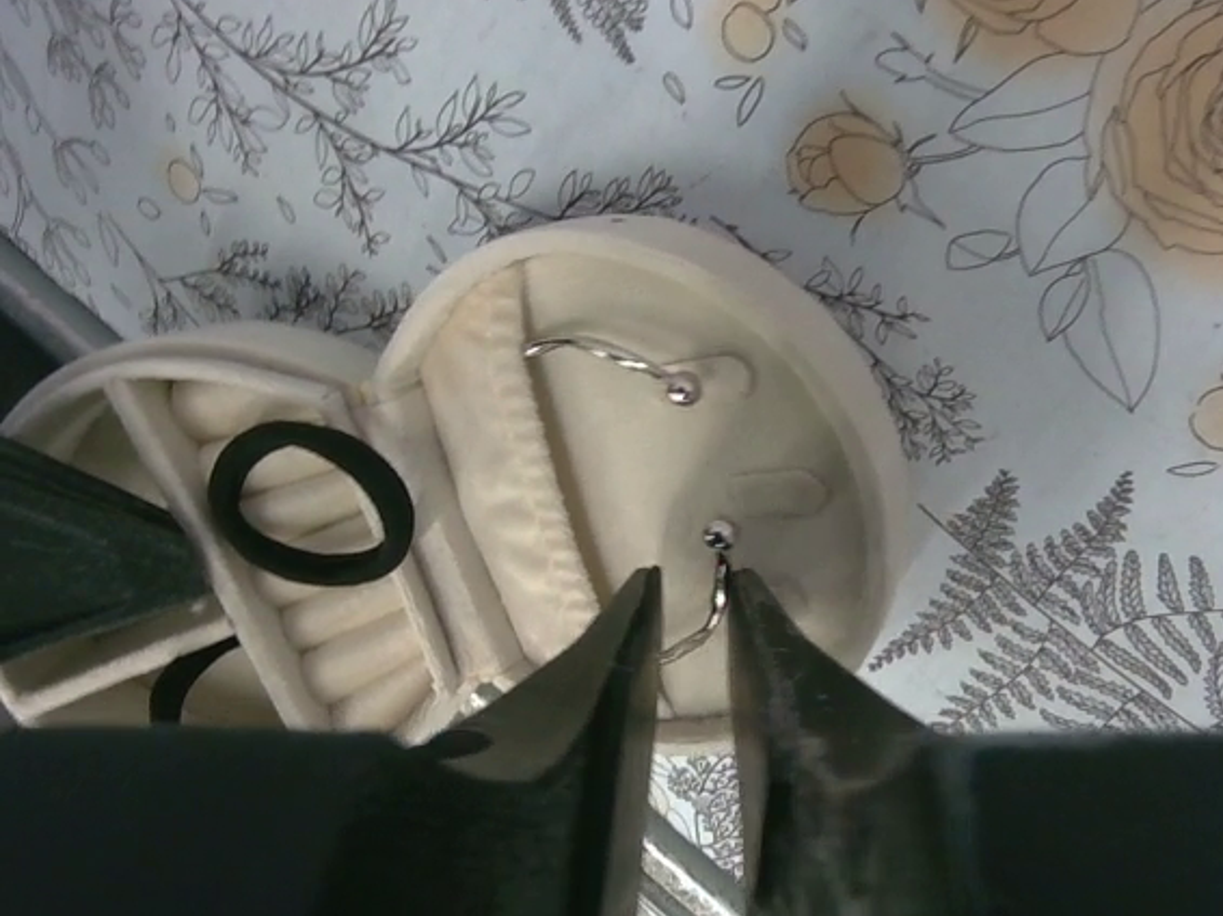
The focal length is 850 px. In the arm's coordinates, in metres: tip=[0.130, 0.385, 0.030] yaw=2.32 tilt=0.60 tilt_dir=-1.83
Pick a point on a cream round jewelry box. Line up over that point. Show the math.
Cream round jewelry box: pixel (554, 469)
Going straight down, the gripper lands at: (701, 576)
Offset right in the picture ≈ -0.025 m
Offset up in the picture ≈ 0.020 m
Picture right, in the arm's axes = (cos(yaw), sin(yaw)) = (cos(2.32), sin(2.32)) = (-0.681, 0.732)
Picture up, in the arm's axes = (-sin(yaw), cos(yaw)) = (-0.732, -0.681)
Move = offset right × picture right + offset up × picture up = -0.025 × (-0.681, 0.732) + 0.020 × (-0.732, -0.681) = (0.002, -0.032) m
Goal = tip + move = (0.130, 0.385) + (0.002, -0.032) = (0.132, 0.353) m
Length of the move = √(0.002² + (-0.032)²) = 0.032 m
Already lined up (within 0.02 m)? 0.032 ≥ 0.02, so no
